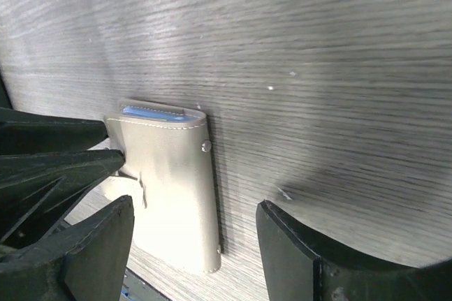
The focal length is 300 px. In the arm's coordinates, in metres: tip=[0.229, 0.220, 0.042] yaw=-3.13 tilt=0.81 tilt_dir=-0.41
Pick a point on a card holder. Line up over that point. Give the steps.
Card holder: pixel (158, 134)
Going straight down, the gripper lands at: (231, 178)
Error right in the picture ≈ -0.037 m
Error up in the picture ≈ 0.021 m
Picture right, in the arm's axes = (cos(yaw), sin(yaw)) = (cos(-3.13), sin(-3.13)) = (-1.000, -0.012)
Picture up, in the arm's axes = (-sin(yaw), cos(yaw)) = (0.012, -1.000)
Move = error right × picture right + error up × picture up = -0.037 × (-1.000, -0.012) + 0.021 × (0.012, -1.000) = (0.037, -0.021) m
Goal = tip + move = (0.229, 0.220) + (0.037, -0.021) = (0.266, 0.199) m
Length of the move = √(0.037² + (-0.021)²) = 0.043 m
Lined up already (within 0.02 m)? 0.043 ≥ 0.02, so no
